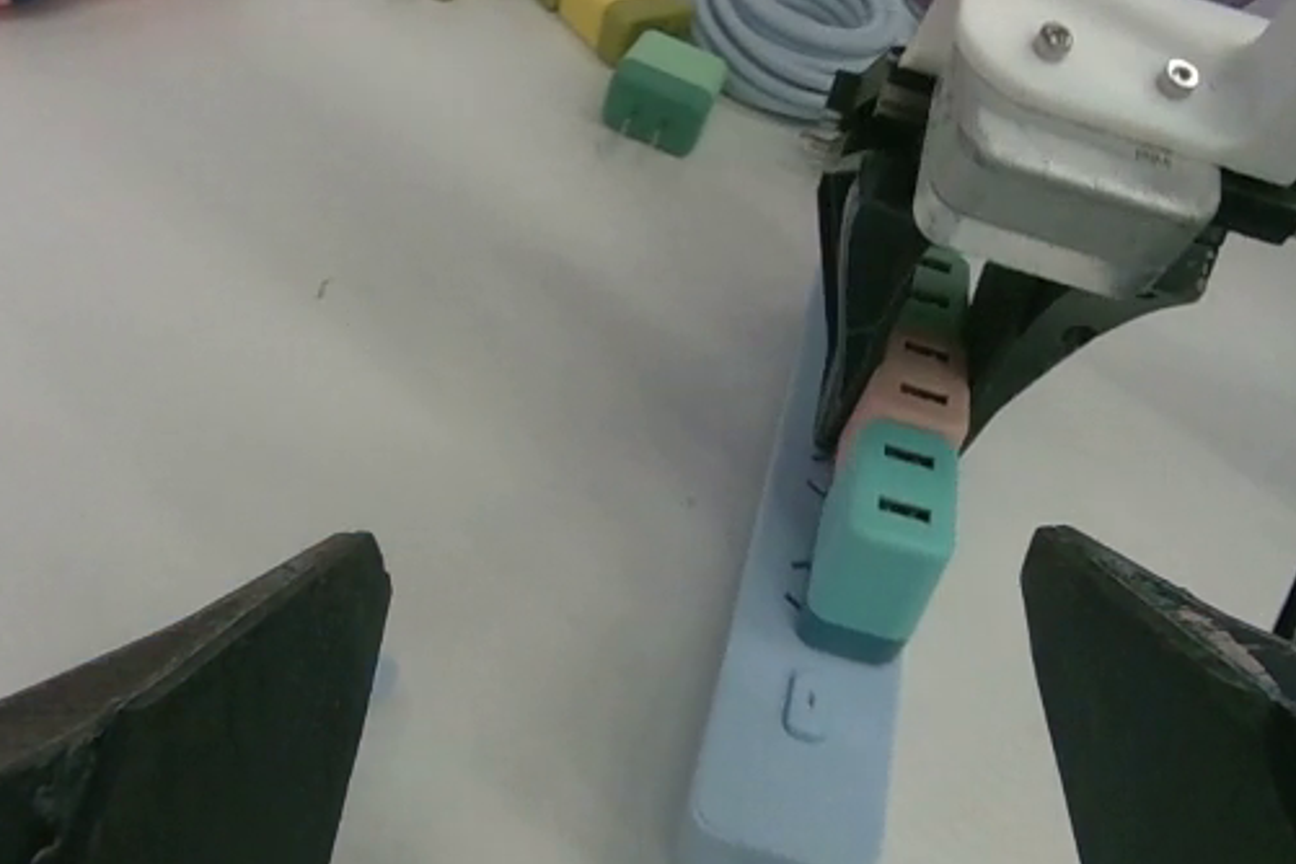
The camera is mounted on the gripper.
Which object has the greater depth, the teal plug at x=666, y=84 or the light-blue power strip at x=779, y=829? teal plug
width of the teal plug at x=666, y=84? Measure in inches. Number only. 1.6
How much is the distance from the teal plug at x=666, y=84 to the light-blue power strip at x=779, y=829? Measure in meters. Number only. 0.300
